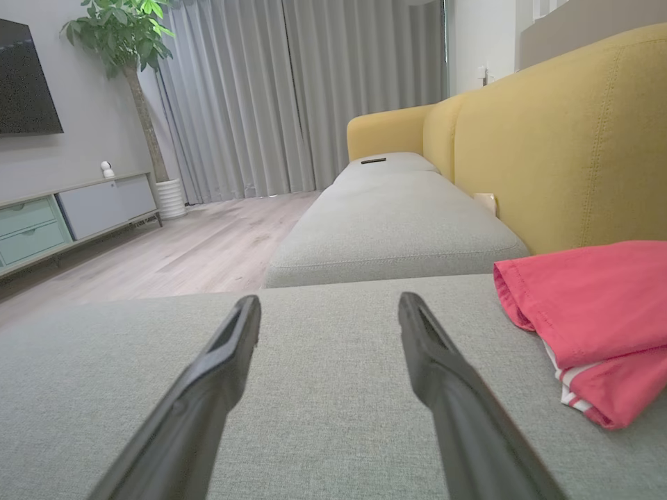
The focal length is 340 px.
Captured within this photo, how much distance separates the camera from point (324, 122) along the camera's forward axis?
374.6cm

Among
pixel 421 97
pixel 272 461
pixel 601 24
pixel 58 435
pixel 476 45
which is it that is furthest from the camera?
pixel 421 97

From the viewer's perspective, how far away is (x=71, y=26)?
2.66 metres

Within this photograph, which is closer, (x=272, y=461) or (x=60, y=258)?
(x=272, y=461)

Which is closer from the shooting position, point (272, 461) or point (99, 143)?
point (272, 461)

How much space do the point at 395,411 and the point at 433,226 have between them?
0.56m

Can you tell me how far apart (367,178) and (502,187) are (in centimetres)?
69.1

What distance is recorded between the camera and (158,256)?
2183 millimetres

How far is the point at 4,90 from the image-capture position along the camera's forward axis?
2070mm

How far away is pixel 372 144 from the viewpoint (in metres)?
2.88

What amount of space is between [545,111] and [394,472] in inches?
27.70

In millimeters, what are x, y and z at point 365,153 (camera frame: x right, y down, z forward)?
(267, -796, 2923)

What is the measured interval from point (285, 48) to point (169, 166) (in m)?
1.78

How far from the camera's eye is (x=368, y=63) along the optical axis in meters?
3.51

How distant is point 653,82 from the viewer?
1.580 ft

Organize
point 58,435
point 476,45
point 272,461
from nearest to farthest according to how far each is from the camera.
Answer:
point 272,461 < point 58,435 < point 476,45

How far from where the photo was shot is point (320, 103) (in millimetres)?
3687

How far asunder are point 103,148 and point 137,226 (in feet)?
2.41

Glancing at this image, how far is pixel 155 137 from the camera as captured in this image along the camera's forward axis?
133.62 inches

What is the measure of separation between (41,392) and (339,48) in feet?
12.62

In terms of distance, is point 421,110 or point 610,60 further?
point 421,110

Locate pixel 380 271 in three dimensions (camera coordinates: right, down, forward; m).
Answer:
(0.092, 0.042, 0.674)

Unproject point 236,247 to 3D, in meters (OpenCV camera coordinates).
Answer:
(-0.604, -0.014, 2.126)
